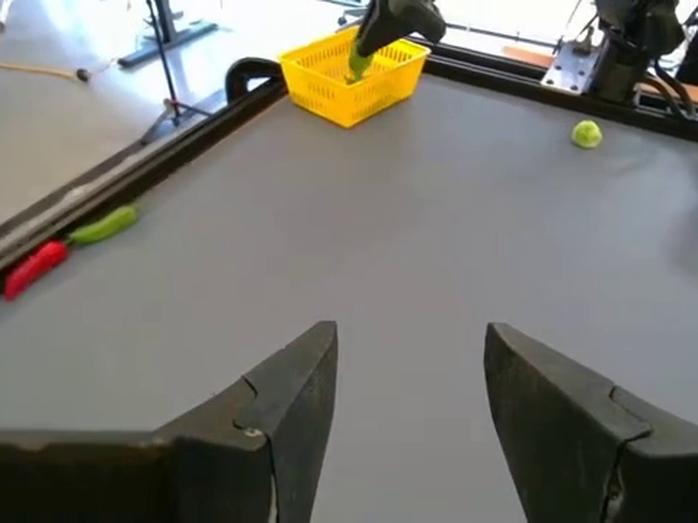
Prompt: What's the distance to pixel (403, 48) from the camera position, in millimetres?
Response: Somewhere near 574mm.

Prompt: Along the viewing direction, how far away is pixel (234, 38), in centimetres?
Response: Maybe 280.5cm.

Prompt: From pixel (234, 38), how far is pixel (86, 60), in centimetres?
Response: About 81.3cm apart.

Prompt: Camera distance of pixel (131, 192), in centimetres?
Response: Around 42.1cm.

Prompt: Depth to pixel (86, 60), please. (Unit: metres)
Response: Its depth is about 2.539m.

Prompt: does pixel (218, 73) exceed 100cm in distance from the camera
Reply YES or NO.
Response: YES.

